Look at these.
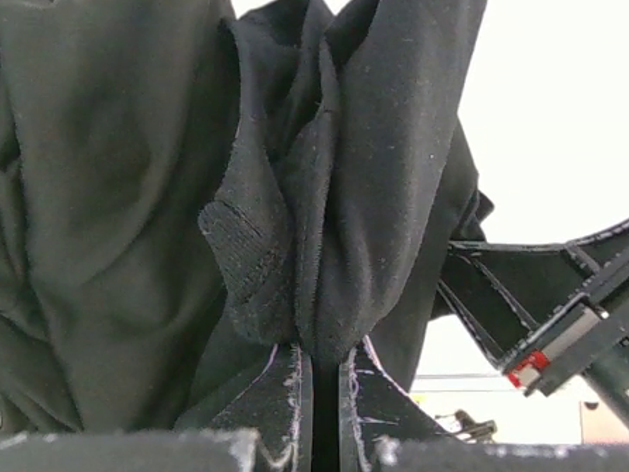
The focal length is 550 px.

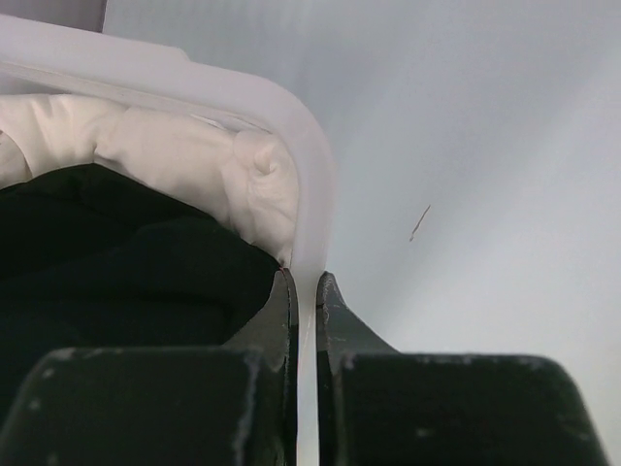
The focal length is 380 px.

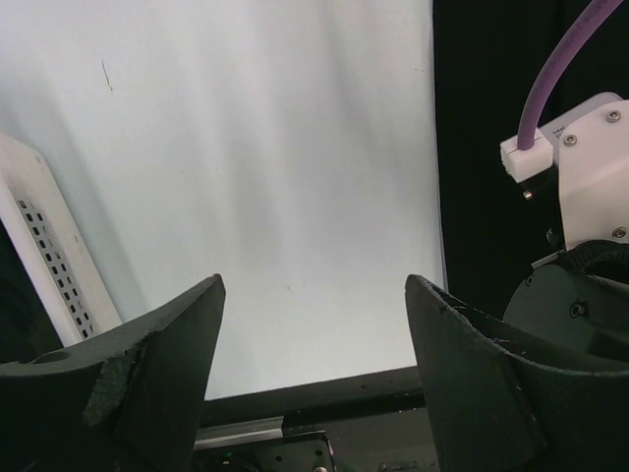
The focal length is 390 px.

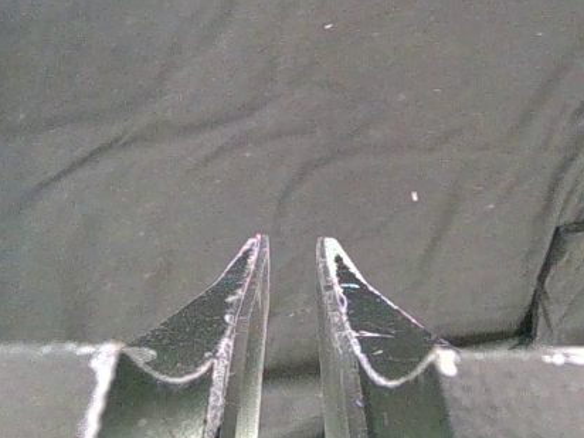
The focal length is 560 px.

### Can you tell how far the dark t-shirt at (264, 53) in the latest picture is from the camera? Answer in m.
0.316

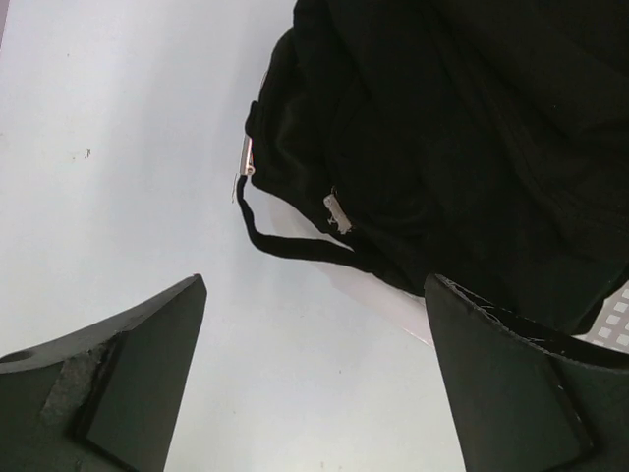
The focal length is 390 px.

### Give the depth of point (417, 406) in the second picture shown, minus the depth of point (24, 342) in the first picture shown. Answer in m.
-0.162

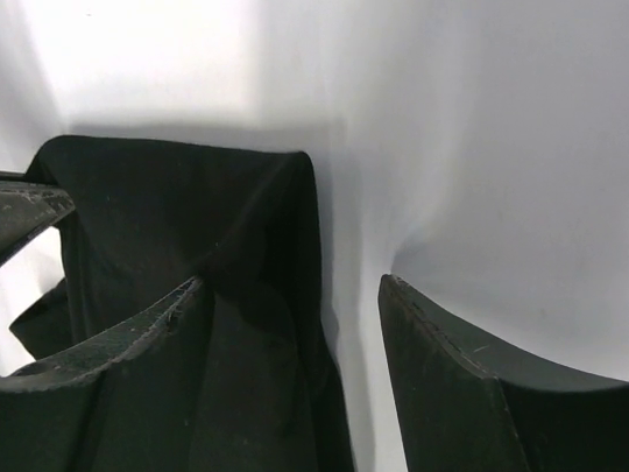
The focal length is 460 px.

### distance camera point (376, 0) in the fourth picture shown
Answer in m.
0.336

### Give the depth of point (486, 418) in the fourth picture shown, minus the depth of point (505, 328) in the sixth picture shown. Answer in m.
-0.108

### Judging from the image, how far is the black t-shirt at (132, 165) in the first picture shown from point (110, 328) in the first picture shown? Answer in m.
0.060

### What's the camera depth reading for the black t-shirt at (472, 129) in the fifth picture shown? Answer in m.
0.188

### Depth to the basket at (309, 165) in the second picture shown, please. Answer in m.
0.123

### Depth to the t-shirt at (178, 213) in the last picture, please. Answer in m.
0.179

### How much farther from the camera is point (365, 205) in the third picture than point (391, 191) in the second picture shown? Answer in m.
0.107

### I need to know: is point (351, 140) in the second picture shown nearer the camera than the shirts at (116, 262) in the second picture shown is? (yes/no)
No

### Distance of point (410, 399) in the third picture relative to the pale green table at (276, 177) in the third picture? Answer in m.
0.244

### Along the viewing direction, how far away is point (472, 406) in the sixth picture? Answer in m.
0.066

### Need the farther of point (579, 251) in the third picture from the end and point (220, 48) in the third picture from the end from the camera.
point (579, 251) in the third picture from the end

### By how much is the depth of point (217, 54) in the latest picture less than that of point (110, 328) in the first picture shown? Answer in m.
0.041

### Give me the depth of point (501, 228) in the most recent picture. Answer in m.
0.130

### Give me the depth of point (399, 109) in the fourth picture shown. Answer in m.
0.365

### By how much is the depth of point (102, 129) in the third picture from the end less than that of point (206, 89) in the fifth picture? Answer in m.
0.048

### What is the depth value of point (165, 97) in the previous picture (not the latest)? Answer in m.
0.342

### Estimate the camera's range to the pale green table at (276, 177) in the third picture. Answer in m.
0.335

